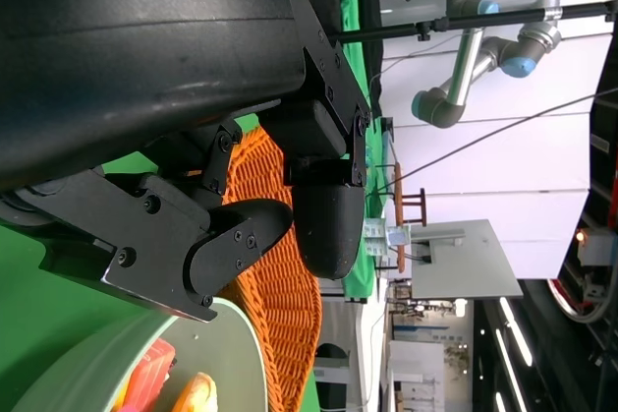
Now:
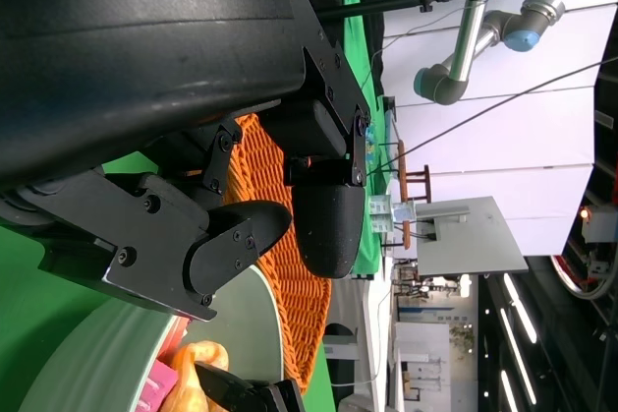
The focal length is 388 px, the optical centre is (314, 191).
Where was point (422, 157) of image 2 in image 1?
[419, 181]
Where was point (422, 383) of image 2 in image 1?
[416, 404]
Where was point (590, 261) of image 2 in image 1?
[586, 284]
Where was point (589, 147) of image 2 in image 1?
[584, 172]
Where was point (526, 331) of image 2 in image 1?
[521, 354]
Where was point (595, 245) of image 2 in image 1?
[591, 268]
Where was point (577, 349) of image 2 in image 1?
[572, 374]
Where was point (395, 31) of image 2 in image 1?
[395, 54]
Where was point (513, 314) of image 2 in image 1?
[508, 335]
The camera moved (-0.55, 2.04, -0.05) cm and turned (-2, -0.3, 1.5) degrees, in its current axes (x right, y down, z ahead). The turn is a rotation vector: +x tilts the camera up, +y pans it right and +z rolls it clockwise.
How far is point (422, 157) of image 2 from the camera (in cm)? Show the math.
Match in image 1: (419, 181)
Lens distortion: small
Corrected for the turn = (419, 181) rotated by (2, 0.3, -1.5) degrees = (421, 165)
Shift in y = 165 − 157 = 8 px, too small to triangulate
Estimated depth ≈ 204.3 cm
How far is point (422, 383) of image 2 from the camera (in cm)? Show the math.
Match in image 1: (416, 404)
Lens distortion: small
Corrected for the turn = (416, 404) rotated by (2, 0.3, -1.5) degrees = (422, 384)
Shift in y = 384 − 383 = 1 px, too small to triangulate
Estimated depth ≈ 563.8 cm
